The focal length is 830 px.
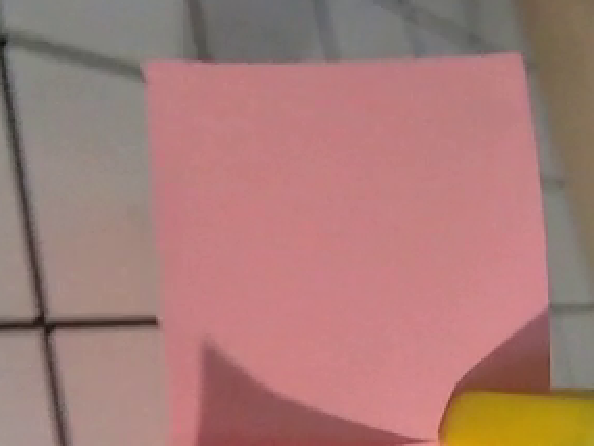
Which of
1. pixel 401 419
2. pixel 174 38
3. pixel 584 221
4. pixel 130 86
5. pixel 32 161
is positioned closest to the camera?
pixel 401 419

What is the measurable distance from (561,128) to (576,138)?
0.03 metres

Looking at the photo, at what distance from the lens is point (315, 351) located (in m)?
0.20

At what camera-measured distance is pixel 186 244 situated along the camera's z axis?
0.20 m

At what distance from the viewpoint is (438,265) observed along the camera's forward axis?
0.20 m

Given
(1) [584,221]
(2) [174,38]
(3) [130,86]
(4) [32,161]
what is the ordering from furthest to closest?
(1) [584,221] → (2) [174,38] → (3) [130,86] → (4) [32,161]

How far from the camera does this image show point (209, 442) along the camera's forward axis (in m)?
0.19

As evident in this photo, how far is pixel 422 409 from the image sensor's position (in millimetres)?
195

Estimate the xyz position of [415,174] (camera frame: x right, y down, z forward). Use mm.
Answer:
(30, -12, 209)

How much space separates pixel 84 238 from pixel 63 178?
0.071 feet

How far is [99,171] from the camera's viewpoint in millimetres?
295

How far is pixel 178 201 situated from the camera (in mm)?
203

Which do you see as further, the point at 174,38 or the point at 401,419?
the point at 174,38

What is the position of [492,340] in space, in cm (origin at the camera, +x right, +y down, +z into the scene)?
(4.8, 2.9, 20.1)

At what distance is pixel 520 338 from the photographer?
0.20 metres

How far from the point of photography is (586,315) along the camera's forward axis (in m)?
0.61

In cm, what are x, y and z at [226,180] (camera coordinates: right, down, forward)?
(-1.7, -1.0, 20.6)

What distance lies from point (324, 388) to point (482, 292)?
0.152ft

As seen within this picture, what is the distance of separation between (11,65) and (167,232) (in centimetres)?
11.6

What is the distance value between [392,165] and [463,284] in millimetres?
35

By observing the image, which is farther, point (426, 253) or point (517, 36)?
point (517, 36)
